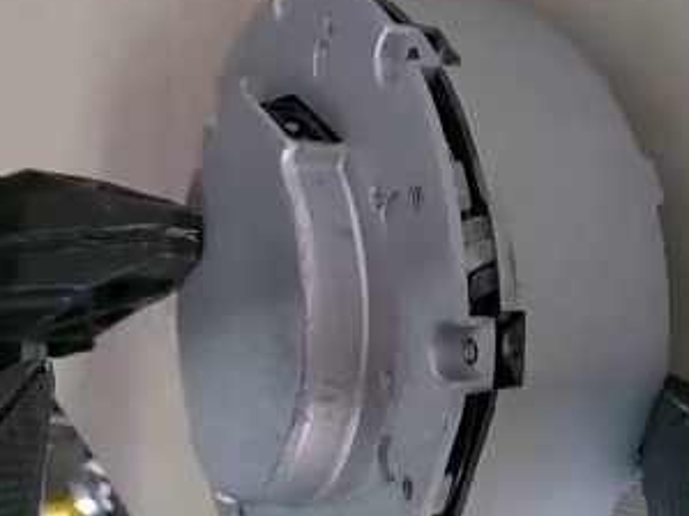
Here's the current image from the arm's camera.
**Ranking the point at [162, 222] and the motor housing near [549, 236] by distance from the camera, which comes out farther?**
The point at [162, 222]

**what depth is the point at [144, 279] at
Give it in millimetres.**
~146 millimetres

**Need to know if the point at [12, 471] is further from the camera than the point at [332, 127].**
Nope

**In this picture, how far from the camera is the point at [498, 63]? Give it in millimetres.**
~97 millimetres

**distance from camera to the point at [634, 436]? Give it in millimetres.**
~98 millimetres

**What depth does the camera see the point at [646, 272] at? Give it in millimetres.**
~96 millimetres

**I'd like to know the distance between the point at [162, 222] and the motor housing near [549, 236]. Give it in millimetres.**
~71 millimetres

